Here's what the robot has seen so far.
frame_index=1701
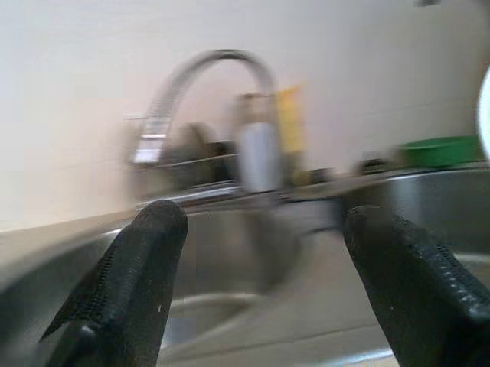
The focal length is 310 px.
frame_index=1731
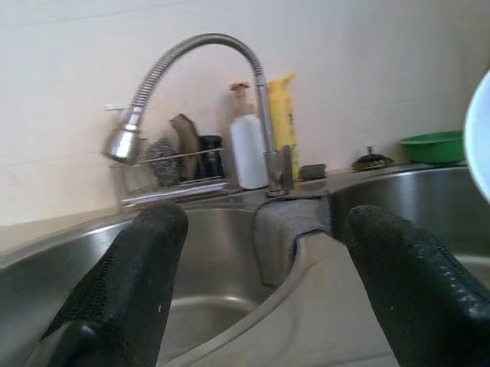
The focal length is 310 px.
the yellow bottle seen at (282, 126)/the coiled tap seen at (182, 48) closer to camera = the coiled tap
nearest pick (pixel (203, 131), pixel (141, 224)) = pixel (141, 224)
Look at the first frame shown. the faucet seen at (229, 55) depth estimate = 479 mm
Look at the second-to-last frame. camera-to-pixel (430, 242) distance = 70 mm
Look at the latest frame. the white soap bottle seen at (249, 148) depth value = 562 mm
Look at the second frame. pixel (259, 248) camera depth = 461 mm
